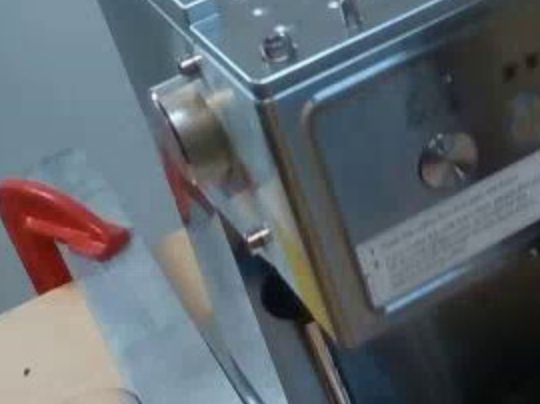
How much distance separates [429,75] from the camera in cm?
35.1

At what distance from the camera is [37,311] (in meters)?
0.844

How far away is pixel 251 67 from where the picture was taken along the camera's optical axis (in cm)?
34.7

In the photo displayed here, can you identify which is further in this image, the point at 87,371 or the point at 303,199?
the point at 87,371

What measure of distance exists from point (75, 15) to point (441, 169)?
919 millimetres

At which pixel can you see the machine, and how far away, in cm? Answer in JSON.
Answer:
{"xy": [479, 129], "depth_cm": 36.7}

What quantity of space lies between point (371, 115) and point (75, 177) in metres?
0.548

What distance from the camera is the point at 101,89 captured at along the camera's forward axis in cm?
126.7

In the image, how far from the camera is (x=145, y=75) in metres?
0.495

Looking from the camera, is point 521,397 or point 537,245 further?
point 521,397

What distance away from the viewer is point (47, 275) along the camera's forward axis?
85.3 cm

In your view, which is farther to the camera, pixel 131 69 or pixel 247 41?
pixel 131 69

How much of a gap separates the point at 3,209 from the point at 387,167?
525 millimetres

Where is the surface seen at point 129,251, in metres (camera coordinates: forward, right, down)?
(0.783, -0.091, 0.032)

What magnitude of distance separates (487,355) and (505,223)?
0.619 feet

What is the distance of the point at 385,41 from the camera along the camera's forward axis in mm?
343

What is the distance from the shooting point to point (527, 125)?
1.224 feet

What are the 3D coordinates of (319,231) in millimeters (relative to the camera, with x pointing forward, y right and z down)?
(362, 15, 9)
